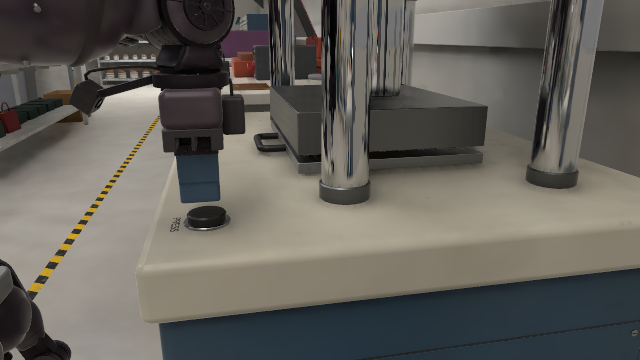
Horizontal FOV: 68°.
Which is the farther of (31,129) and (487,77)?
(31,129)

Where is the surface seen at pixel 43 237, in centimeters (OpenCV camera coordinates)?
(-150.6, 31.3, 257.1)

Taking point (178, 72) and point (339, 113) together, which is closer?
point (178, 72)

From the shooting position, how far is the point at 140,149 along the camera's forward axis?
4.572 meters

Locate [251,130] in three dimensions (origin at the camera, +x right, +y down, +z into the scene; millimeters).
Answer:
(-141, -102, 969)

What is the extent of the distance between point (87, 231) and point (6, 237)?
0.412 metres

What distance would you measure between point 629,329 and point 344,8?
0.497m

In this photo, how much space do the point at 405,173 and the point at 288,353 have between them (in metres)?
0.304

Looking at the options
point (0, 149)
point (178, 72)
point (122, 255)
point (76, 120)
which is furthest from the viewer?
point (76, 120)

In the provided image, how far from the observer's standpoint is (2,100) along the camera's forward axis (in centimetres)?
650.2

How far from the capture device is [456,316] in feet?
1.651

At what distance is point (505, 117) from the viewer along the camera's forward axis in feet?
3.789

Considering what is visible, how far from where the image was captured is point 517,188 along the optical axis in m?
0.596

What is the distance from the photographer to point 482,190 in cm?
58.9

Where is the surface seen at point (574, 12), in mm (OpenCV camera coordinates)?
(290, -191, 538)

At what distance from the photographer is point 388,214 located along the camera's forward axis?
51.1 centimetres

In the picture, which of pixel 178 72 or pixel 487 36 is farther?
pixel 487 36

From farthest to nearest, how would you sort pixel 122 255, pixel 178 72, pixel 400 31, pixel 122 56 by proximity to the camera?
pixel 122 56 → pixel 122 255 → pixel 400 31 → pixel 178 72

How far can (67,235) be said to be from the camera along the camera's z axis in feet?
8.518

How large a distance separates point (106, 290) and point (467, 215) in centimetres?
191.8

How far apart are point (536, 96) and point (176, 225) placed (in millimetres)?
864

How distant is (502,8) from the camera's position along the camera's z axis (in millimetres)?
1064

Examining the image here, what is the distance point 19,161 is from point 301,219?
4493 millimetres
